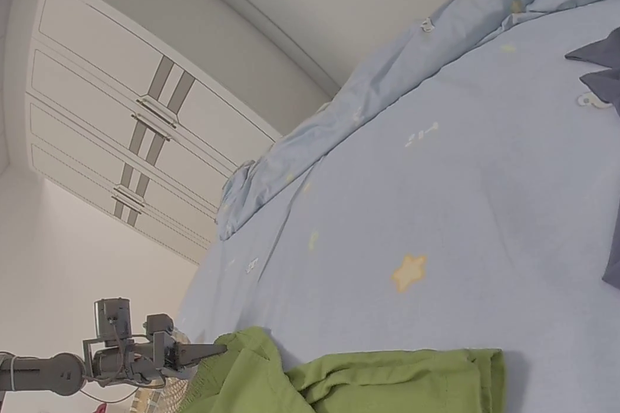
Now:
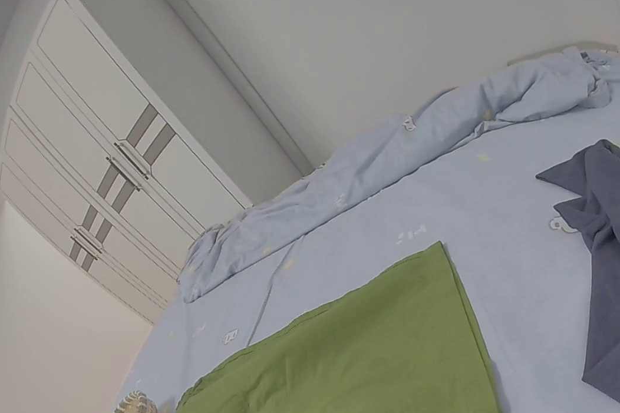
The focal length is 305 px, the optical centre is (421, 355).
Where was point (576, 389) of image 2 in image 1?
[594, 291]
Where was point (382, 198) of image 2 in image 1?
[399, 105]
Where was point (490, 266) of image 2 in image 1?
[501, 151]
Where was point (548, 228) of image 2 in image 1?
[575, 105]
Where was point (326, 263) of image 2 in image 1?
[338, 178]
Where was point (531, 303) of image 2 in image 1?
[545, 187]
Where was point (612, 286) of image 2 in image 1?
out of view
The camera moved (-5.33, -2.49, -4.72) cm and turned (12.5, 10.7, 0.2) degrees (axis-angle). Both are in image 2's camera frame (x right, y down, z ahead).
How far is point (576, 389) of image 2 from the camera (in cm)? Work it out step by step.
Same point in image 1: (594, 291)
Lens distortion: too large to triangulate
Estimated depth ≈ 21.1 cm
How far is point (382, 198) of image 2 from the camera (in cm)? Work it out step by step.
Same point in image 1: (399, 105)
Lens distortion: too large to triangulate
Estimated depth ≈ 56.6 cm
